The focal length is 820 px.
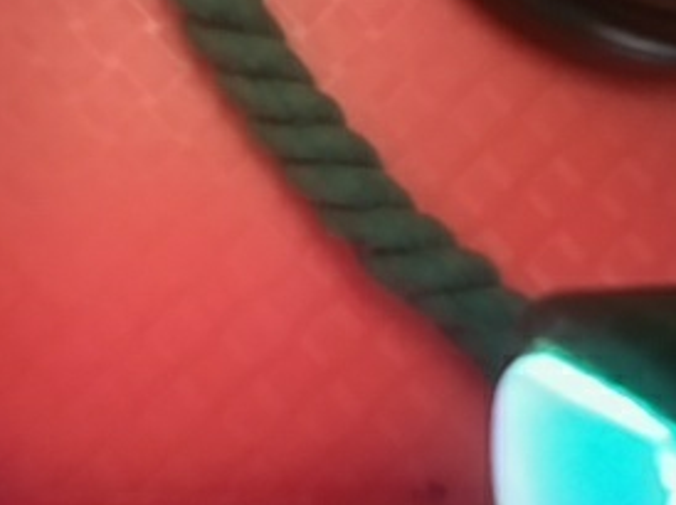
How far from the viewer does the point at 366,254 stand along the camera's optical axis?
0.118m

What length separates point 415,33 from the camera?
12.8 cm

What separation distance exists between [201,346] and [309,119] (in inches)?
1.47

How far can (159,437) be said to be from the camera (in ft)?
0.398

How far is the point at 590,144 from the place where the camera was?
0.438ft

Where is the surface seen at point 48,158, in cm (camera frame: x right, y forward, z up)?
(-4.3, 11.8, 1.3)

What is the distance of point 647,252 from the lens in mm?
136

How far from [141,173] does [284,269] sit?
0.026 meters

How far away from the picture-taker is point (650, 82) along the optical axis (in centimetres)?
13.6

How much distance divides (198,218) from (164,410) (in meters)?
0.029

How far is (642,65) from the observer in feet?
0.428

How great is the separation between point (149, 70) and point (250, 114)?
0.019 m

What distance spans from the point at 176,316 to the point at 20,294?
23 mm

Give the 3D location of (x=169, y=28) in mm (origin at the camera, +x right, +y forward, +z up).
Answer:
(-26, 121, 34)

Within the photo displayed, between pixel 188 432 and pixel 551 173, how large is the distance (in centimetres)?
6.8

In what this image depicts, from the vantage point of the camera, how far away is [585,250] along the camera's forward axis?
13.4cm

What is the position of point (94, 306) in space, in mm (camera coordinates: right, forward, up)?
(-36, 119, -9)

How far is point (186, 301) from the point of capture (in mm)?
122
